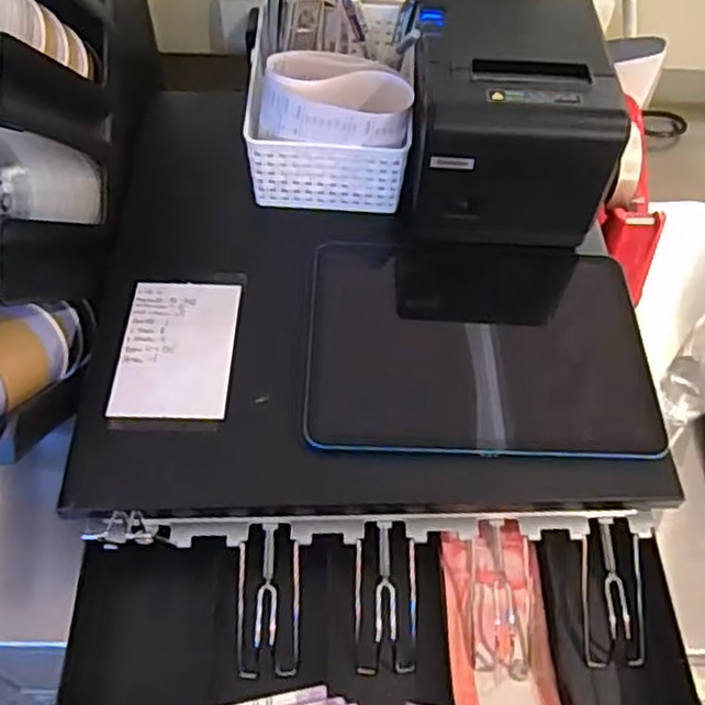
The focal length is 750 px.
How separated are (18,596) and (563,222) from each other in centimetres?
57.4

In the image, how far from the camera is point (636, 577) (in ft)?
1.693

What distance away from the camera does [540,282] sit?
656mm

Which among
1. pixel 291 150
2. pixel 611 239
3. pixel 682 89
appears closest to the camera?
pixel 291 150

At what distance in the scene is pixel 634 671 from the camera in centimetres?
52.2

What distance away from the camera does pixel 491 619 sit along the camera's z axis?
52.2cm

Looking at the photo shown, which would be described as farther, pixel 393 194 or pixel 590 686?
pixel 393 194

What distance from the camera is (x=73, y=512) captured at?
1.645 feet

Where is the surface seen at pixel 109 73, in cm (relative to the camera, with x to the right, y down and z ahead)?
(-19.9, -23.0, 59.9)

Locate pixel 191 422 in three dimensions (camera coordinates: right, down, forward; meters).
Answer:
(-0.110, 0.047, 0.524)

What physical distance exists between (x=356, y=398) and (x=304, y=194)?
0.205 meters

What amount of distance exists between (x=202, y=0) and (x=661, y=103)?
620 mm

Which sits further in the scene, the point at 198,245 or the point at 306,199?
the point at 198,245

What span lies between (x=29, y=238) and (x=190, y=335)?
13.0 centimetres

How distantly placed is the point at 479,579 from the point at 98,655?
25.1 centimetres

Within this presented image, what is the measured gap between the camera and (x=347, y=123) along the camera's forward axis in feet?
1.809

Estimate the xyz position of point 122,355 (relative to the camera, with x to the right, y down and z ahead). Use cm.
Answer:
(-16.7, 0.1, 54.9)

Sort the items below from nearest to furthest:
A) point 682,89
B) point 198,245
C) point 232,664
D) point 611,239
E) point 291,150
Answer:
point 232,664, point 291,150, point 611,239, point 198,245, point 682,89

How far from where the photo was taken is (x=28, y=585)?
0.703 m

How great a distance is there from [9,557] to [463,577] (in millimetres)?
410

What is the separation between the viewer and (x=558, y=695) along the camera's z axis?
50.3 cm

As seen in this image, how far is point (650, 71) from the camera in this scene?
0.726m

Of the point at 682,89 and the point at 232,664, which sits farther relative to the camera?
the point at 682,89
